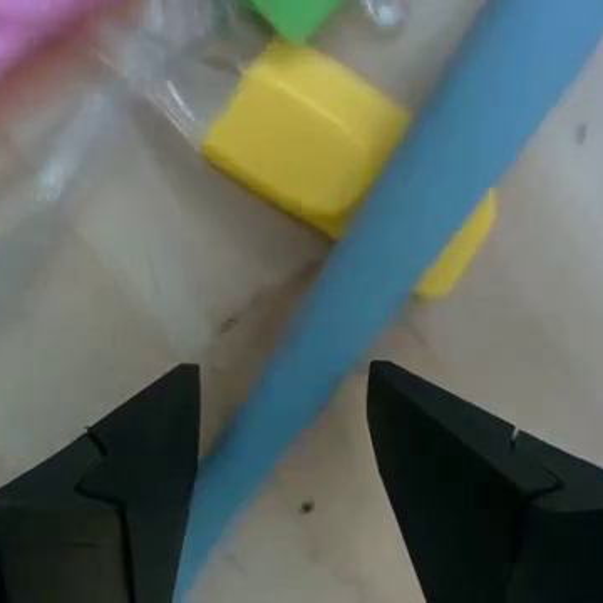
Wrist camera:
(1) What's the along-axis gap between the gripper tips and the grey-blue spatula located at (382, 252)? Give it in millimeters. A rough figure will do. Tell me briefly.
Solution: 8 mm ahead.
(2) How far is the grey-blue spatula located at (382, 252) displaced vertically from the end effector's aim, in the end effector frame? Give it in millimeters. A rough figure will do. Tell me briefly.
Solution: Should be 27 mm up.
(3) Left or right of the gripper: the grey-blue spatula located at (382, 252)? Answer in a sentence.
Solution: It's right for the grey-blue spatula located at (382, 252).
